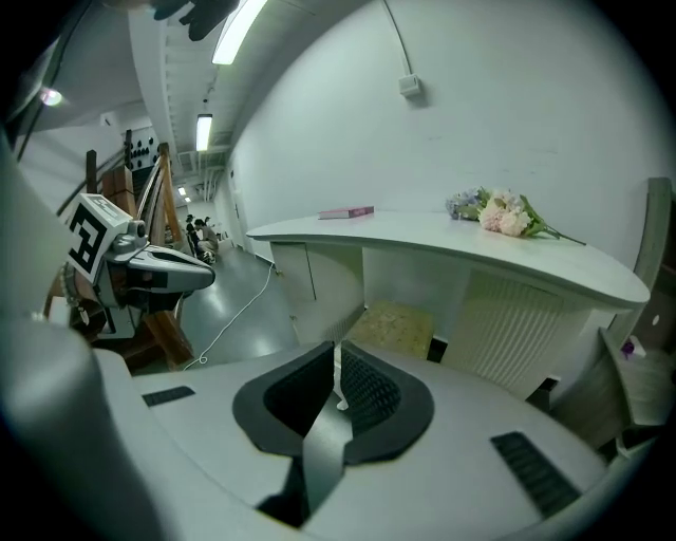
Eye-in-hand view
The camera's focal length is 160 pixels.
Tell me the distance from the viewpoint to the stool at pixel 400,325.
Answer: Depth: 50.7 centimetres.
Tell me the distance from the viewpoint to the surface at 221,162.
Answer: Depth: 341.2 centimetres.
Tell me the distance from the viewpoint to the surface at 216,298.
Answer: Depth: 173.9 centimetres.
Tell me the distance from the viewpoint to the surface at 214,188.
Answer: Depth: 427.6 centimetres.
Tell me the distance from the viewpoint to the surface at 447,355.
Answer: Depth: 36.7 centimetres.
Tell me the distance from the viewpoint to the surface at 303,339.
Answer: Depth: 73.9 centimetres.
